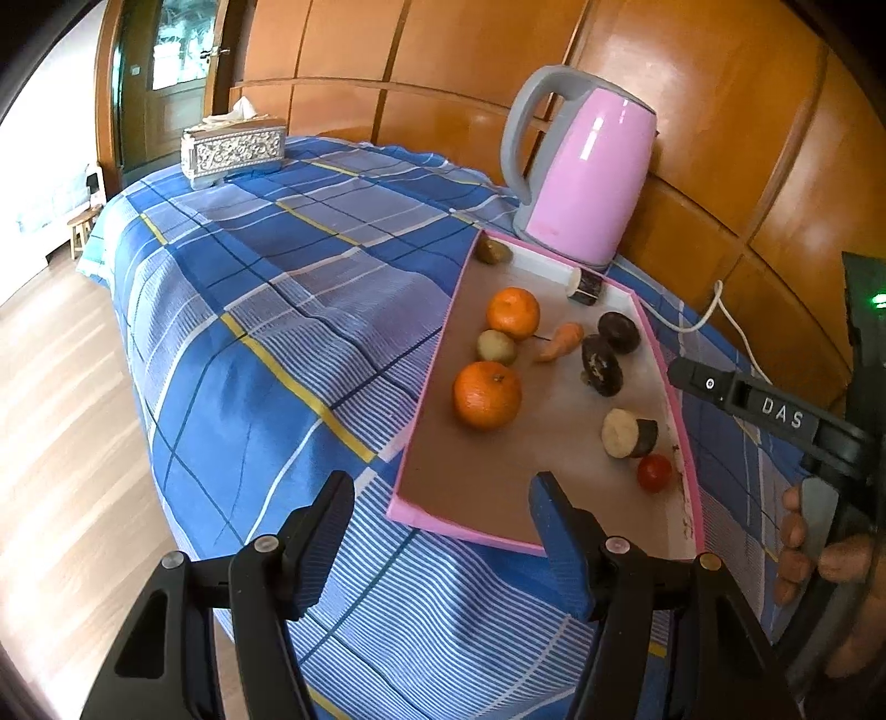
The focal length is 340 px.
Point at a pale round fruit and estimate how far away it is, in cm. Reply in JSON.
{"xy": [493, 346], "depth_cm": 22.0}
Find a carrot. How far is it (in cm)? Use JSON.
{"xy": [567, 336], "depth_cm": 25.7}
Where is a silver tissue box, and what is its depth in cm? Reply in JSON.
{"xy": [214, 153], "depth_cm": 33.4}
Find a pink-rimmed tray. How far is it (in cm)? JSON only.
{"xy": [463, 481], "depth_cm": 17.6}
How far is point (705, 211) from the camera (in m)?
0.366
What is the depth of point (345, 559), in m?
0.151
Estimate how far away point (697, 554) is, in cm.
14.1
